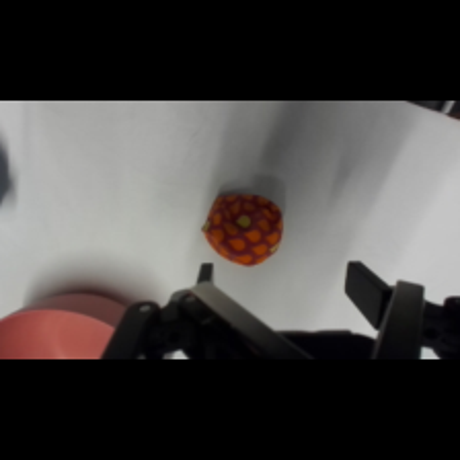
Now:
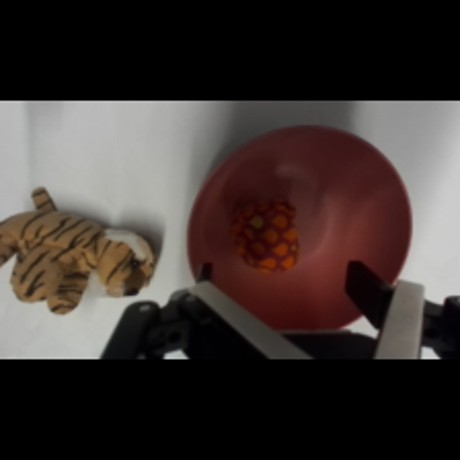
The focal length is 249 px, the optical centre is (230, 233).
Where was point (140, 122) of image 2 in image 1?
out of view
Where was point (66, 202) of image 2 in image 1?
out of view
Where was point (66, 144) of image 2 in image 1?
out of view
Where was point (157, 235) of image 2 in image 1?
out of view
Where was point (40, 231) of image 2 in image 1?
out of view
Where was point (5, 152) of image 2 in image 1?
out of view
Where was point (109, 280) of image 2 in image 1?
out of view
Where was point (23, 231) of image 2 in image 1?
out of view
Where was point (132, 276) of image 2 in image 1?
out of view
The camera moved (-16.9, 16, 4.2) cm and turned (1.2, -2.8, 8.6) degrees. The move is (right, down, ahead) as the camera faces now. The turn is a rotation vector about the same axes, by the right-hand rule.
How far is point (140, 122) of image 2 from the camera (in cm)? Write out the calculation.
Match in image 1: out of view, so can't triangulate
Estimated depth ≈ 21.9 cm
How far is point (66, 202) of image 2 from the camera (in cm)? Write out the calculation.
Match in image 1: out of view, so can't triangulate
Estimated depth ≈ 23.7 cm
